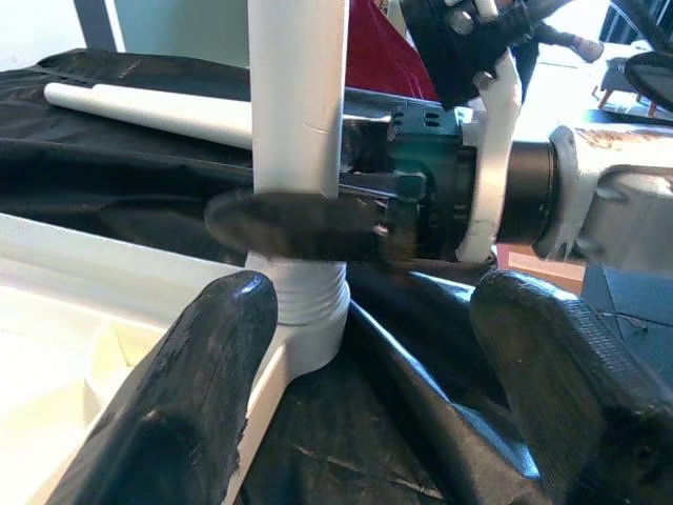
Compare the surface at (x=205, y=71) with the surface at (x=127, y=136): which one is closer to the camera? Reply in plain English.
The closer one is the surface at (x=127, y=136).

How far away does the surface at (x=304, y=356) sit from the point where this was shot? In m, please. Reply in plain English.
0.211 m, roughly.

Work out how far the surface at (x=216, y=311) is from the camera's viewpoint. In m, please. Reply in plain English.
Around 0.075 m.

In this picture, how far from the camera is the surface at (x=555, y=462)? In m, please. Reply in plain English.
That's 0.070 m.

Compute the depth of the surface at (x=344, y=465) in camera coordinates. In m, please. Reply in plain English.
It's 0.180 m away.

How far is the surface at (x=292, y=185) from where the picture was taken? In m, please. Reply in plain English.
Close to 0.178 m.

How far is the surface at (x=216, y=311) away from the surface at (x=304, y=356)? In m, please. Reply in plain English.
I'd say 0.142 m.

